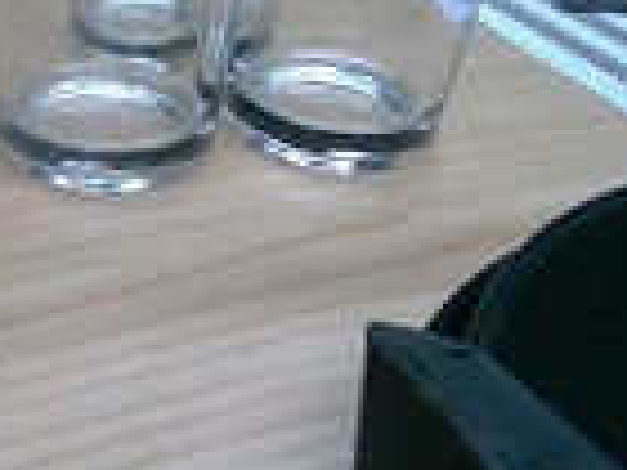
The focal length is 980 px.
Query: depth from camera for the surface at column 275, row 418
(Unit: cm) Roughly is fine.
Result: 18 centimeters
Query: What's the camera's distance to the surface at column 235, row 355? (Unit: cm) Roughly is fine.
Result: 19 centimeters
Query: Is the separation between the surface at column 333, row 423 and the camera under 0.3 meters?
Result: Yes
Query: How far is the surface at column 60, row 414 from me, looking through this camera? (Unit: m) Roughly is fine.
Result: 0.17 meters
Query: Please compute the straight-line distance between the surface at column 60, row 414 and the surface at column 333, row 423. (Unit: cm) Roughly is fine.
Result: 5 centimeters
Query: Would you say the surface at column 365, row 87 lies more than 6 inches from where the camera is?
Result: Yes
